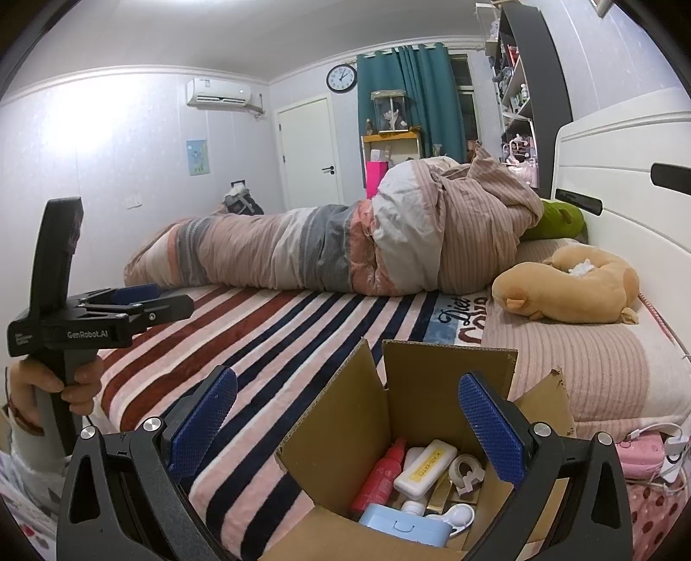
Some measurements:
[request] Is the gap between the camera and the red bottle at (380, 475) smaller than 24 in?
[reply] yes
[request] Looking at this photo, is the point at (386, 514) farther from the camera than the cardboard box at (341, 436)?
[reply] no
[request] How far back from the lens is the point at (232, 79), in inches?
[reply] Roughly 86.6 in from the viewpoint.
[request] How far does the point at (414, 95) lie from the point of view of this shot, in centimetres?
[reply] It's about 218.3 cm away.
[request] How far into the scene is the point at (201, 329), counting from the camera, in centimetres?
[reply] 64.9 cm.
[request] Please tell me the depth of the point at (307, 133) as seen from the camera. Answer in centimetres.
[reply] 296.8 cm or so.
